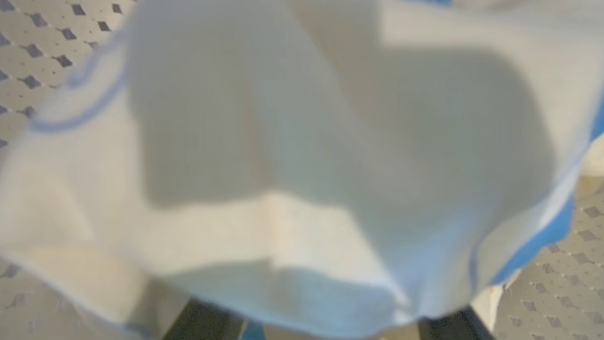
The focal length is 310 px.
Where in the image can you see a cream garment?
(306,147)

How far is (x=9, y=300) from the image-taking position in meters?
0.195

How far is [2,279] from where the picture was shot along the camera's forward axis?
0.634ft

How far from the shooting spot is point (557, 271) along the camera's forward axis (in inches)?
9.12

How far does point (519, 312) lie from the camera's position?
23.6cm
